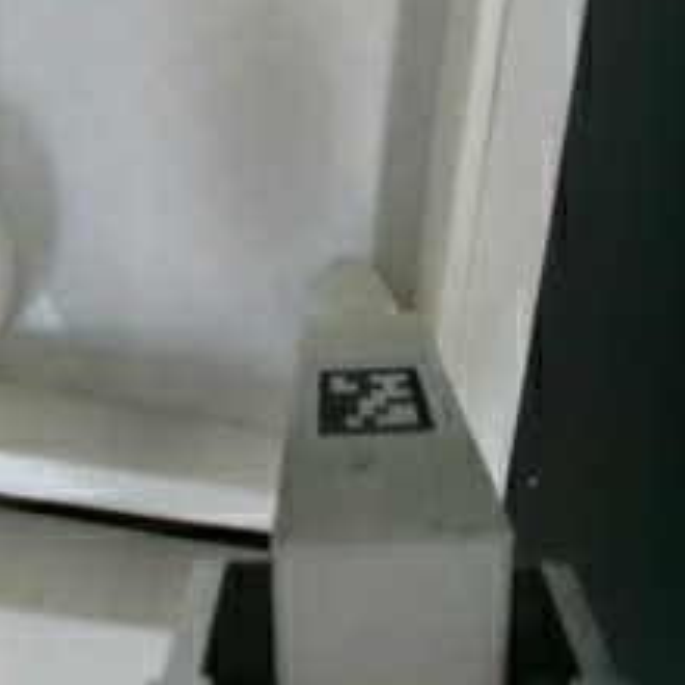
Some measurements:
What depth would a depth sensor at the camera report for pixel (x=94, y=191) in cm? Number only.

14.0

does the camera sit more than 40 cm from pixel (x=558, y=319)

No

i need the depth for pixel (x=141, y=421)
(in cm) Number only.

14.6

